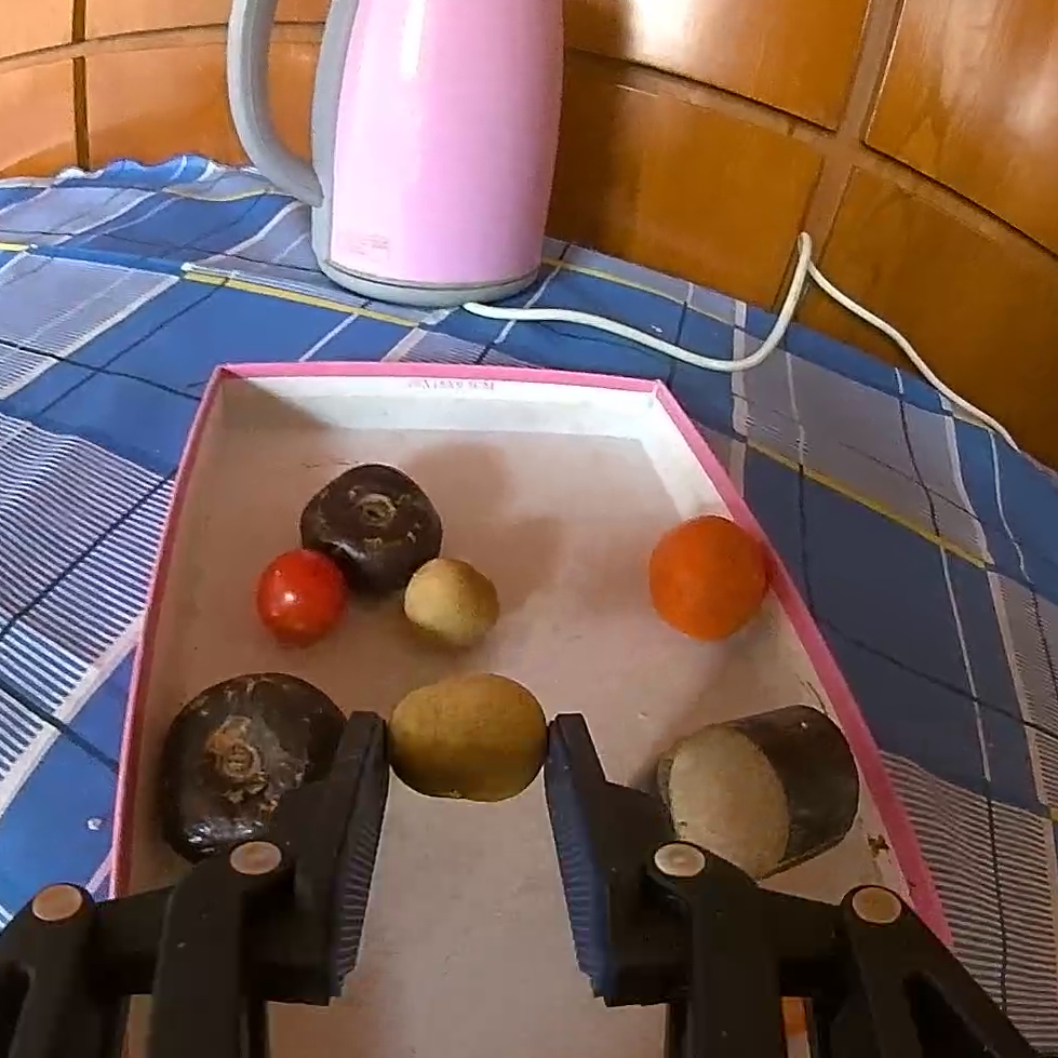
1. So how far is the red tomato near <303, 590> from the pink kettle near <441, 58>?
27.7 centimetres.
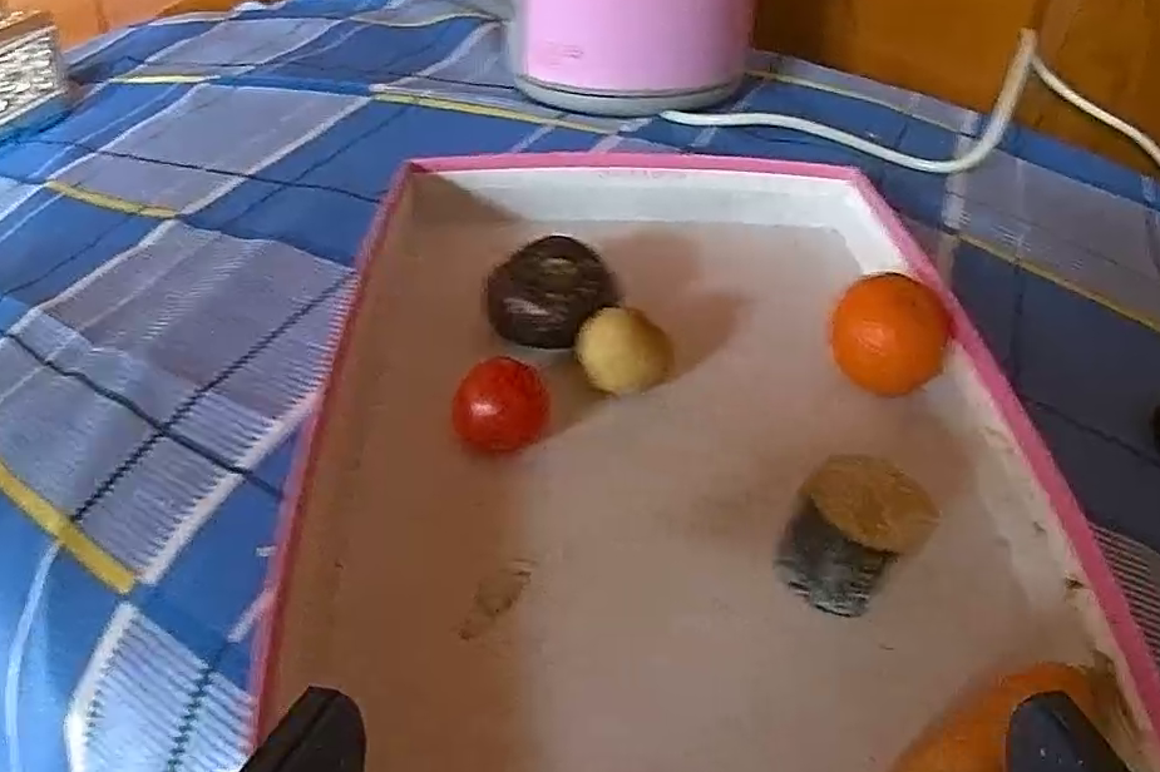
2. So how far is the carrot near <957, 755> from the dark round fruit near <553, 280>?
17.8 centimetres.
